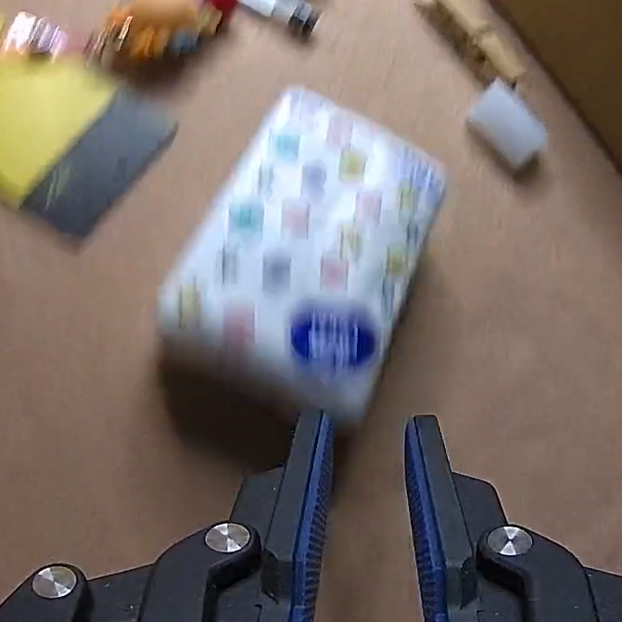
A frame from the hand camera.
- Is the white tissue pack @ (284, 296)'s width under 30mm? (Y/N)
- N
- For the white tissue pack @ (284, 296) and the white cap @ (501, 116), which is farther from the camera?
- I think the white cap.
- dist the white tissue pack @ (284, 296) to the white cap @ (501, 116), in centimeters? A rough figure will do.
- The distance is about 12cm.
